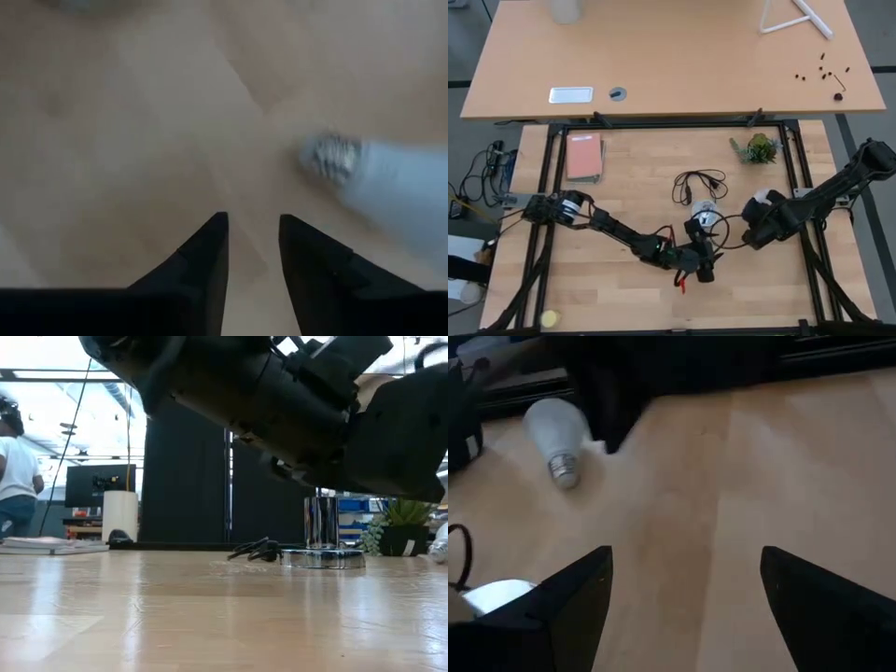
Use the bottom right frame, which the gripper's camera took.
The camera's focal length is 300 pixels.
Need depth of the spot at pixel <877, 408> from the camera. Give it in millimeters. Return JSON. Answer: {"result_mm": 271}
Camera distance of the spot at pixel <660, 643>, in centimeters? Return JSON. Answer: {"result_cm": 16.1}
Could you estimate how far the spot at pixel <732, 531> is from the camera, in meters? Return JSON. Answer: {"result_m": 0.206}
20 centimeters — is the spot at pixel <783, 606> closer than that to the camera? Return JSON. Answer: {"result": true}
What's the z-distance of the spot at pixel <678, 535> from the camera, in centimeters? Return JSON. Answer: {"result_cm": 21.2}
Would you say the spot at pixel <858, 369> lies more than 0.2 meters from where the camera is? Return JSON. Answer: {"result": true}
